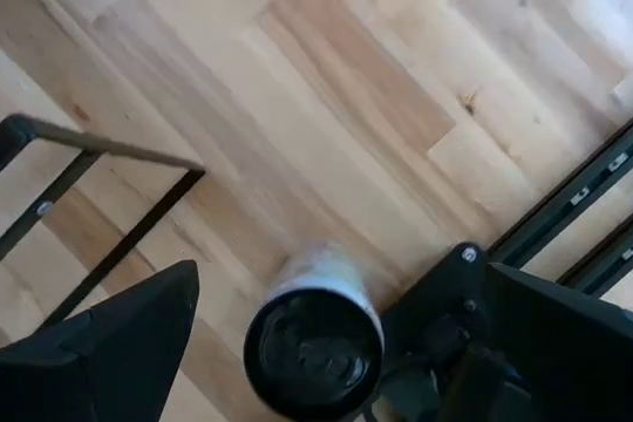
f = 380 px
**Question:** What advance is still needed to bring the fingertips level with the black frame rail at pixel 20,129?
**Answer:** 2.7cm

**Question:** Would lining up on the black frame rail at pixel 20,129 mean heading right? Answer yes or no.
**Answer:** No

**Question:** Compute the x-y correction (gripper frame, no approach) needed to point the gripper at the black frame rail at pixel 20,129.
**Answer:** 10.5cm to the left, 3.8cm up

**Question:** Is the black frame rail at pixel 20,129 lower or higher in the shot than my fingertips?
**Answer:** Higher

